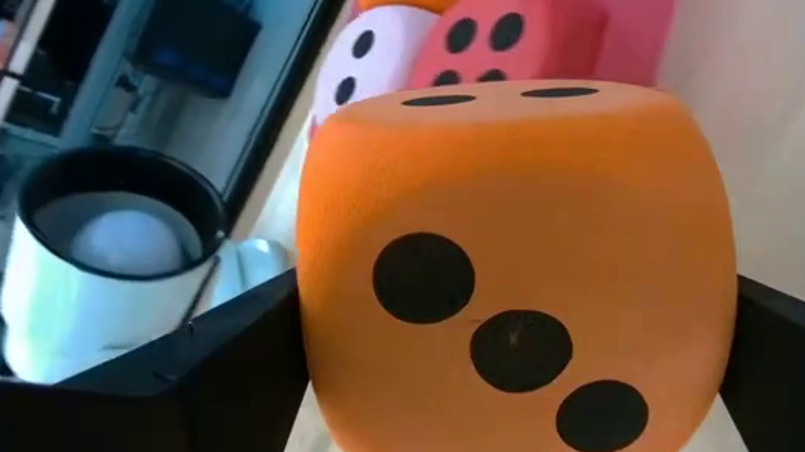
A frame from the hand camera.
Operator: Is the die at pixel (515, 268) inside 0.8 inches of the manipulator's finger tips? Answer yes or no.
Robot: no
